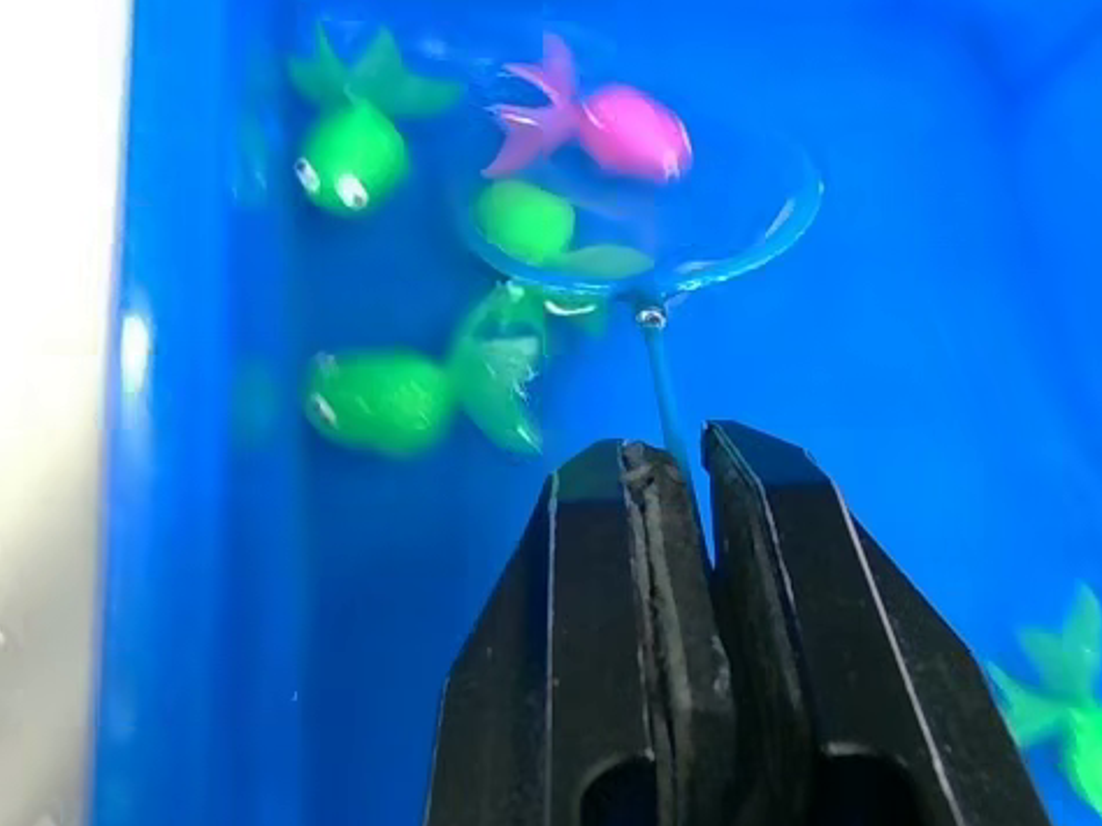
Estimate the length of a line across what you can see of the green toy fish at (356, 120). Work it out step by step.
Physical span ≈ 3.1 cm
Opposite edges: (287, 68), (409, 161)
Apparent span = sqrt((409 - 287)^2 + (161 - 68)^2) = 153 px
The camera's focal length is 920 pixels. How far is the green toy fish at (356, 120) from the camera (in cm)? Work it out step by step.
Distance = focal length * physical span / apparent span = 920 * 3.1 / 153 = 18.6 cm
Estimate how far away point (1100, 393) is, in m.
0.203
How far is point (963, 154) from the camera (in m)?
0.225
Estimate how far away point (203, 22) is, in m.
0.108
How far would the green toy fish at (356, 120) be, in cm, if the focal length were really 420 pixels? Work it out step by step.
Distance = focal length * physical span / apparent span = 420 * 3.1 / 153 = 8.5 cm
